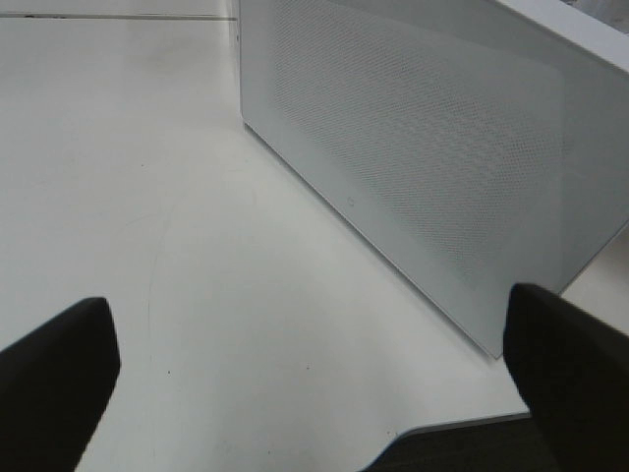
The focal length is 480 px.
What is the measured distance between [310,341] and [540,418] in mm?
288

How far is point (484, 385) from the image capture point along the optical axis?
376 millimetres

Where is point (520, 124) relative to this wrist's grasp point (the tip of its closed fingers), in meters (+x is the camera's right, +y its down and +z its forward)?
(0.112, -0.080, 0.142)

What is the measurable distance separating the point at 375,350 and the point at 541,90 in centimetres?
23.0

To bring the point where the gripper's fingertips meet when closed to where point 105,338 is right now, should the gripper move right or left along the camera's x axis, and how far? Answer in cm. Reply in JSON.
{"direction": "left", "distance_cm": 4.9}

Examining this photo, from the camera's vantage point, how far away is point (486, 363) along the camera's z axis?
388 millimetres

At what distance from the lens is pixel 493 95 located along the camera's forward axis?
268 millimetres

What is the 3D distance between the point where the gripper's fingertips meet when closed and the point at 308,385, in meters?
0.26

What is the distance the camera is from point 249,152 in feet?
1.69

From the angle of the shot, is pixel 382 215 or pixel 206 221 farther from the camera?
pixel 206 221

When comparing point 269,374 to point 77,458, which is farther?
point 269,374

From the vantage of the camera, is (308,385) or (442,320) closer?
(308,385)

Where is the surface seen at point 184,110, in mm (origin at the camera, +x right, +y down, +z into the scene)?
(-144, -117, 547)

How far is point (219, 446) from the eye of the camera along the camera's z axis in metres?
0.33

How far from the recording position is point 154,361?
0.36m

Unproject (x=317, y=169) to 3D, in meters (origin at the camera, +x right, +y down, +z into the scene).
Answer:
(0.005, -0.042, 0.457)

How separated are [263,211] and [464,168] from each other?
0.701 feet

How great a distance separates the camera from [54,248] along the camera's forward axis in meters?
0.42

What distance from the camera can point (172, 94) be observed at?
1.846 feet

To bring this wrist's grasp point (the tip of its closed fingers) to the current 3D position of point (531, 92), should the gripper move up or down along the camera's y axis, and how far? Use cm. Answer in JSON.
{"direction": "up", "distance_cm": 9.4}

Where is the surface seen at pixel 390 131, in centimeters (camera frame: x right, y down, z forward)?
(5.6, -6.0, 34.8)

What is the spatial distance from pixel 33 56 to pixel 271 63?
0.34 metres

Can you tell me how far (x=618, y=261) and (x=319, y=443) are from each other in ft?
1.09

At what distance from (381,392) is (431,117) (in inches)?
8.06

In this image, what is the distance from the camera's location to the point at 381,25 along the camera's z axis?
1.018ft

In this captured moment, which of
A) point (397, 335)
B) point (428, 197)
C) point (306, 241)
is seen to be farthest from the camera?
point (306, 241)

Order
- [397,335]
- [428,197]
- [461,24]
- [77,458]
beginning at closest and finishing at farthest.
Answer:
[77,458] → [461,24] → [428,197] → [397,335]
